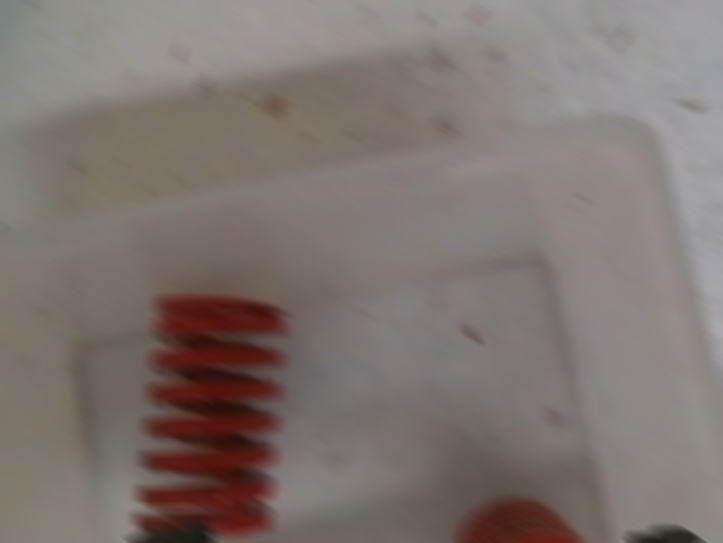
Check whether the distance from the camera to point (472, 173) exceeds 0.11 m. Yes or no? yes
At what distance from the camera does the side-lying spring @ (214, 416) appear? 0.173 m
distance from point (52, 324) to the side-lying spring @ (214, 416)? 0.063 m
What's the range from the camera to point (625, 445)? 0.193 m
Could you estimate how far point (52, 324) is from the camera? 0.210 m
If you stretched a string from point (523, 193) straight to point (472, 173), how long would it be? 0.014 m
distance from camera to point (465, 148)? 0.208 m
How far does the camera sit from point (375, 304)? 0.204 m
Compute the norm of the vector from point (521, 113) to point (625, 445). 0.089 m
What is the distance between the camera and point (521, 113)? 0.209 m
